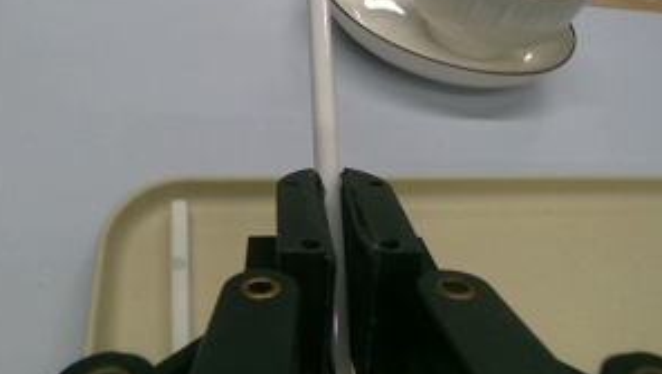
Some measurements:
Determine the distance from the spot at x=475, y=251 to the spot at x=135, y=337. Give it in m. 0.151m
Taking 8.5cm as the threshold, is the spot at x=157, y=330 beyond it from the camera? yes
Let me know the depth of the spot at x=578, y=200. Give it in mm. 269mm
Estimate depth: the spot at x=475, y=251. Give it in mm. 229mm
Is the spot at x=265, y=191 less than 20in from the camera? yes
